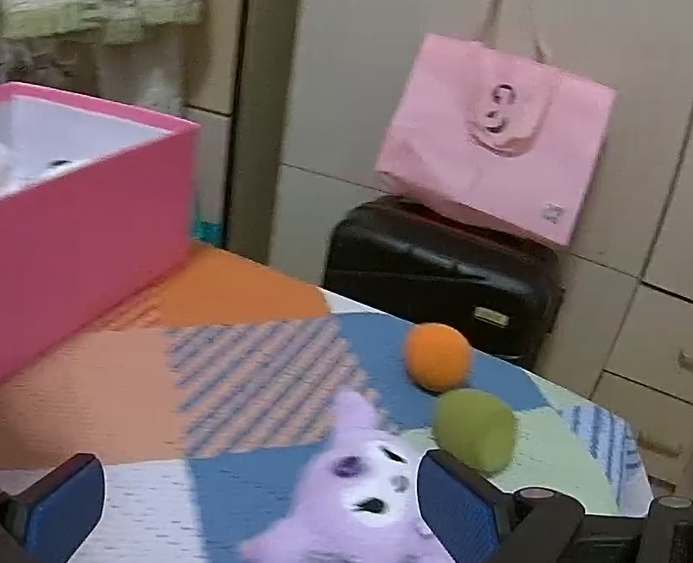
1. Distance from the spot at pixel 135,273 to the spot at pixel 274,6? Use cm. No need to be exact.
It comes to 92cm.
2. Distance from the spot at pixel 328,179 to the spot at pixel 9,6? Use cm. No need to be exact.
It comes to 66cm.
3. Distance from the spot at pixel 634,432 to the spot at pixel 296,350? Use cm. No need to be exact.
It comes to 98cm.
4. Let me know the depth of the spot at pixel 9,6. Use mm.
The camera is 891mm from the spot at pixel 9,6.
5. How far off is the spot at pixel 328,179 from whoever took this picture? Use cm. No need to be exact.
It's roughly 118cm from the lens.
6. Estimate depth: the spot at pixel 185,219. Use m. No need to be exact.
Close to 0.45m.
